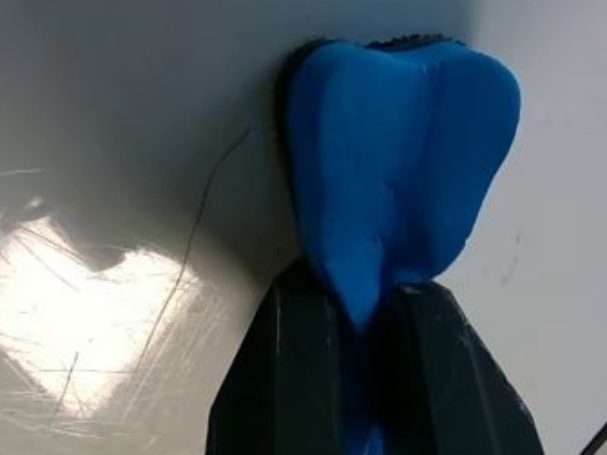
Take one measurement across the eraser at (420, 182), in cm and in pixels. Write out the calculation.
Actual size ≈ 3.1 cm
Endpoints: (293, 187), (492, 180)
Apparent size = √((492 − 293)² + (187 − 180)²) = 199 px
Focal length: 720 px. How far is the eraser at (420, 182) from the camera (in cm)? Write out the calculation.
Depth = focal length × actual size ÷ apparent size = 720 × 3.1 ÷ 199 = 11.2 cm
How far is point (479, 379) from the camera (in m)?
0.092
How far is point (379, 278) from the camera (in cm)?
11.3
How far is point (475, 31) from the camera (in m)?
0.124
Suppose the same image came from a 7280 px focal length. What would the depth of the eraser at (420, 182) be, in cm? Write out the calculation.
Depth = focal length × actual size ÷ apparent size = 7280 × 3.1 ÷ 199 = 113.4 cm
